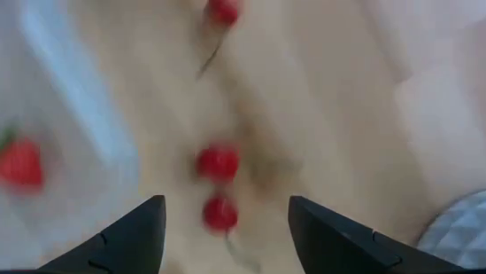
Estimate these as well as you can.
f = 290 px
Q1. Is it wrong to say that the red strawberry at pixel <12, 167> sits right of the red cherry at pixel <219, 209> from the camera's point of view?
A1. yes

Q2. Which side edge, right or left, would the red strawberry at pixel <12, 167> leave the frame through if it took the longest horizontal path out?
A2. right

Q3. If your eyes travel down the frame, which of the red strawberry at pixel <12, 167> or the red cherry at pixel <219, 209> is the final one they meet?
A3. the red cherry

